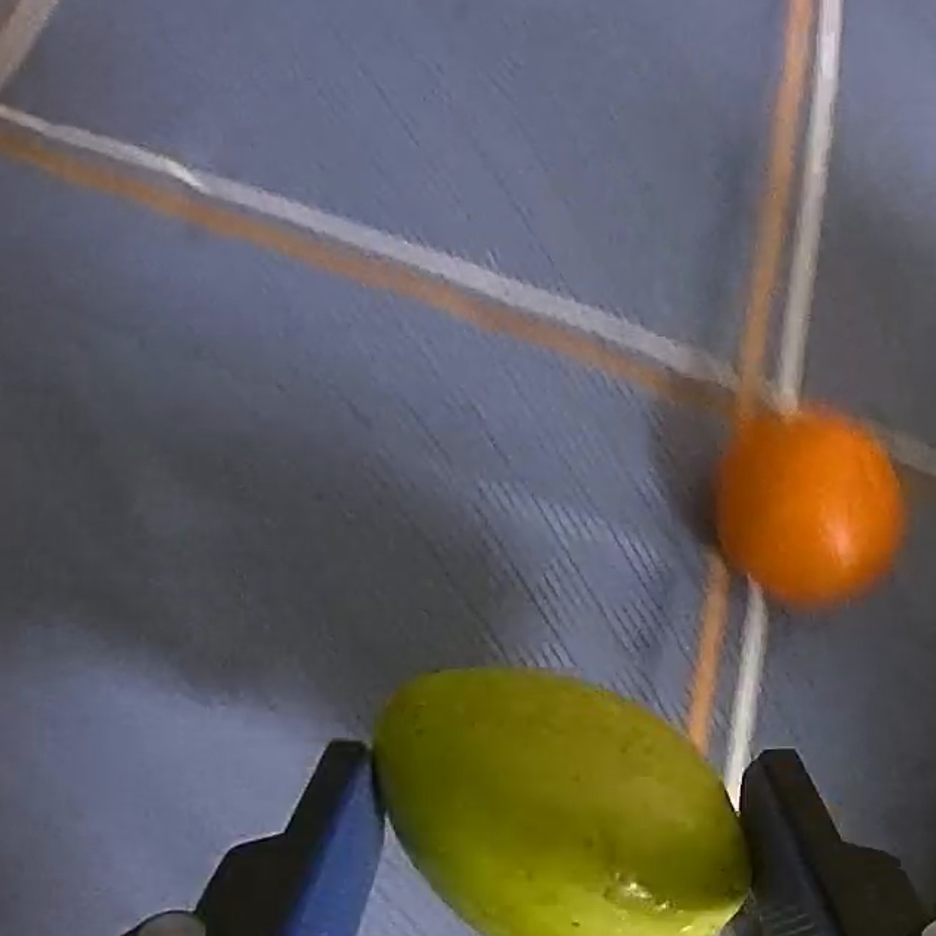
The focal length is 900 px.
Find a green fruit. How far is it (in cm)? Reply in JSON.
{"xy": [573, 828], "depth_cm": 9.4}
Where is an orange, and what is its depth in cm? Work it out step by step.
Position in the image: (810, 495)
Edge pixels: (810, 410), (810, 607)
Span in the image = 607 - 410 = 197 px
Real span ≈ 3.7 cm
Distance = focal length · real span / span in the image = 900 · 3.7 / 197 = 16.9 cm
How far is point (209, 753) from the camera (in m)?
0.143
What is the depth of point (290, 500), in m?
0.158
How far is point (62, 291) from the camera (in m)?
0.154
